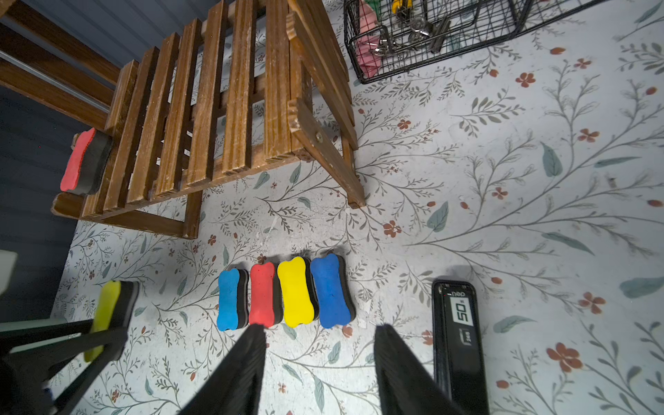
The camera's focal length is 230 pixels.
- Is the gap between the fingertips and the blue eraser near column 328, row 267 smaller than 4.6 inches? Write 1 for yes and 0 for no.
= 0
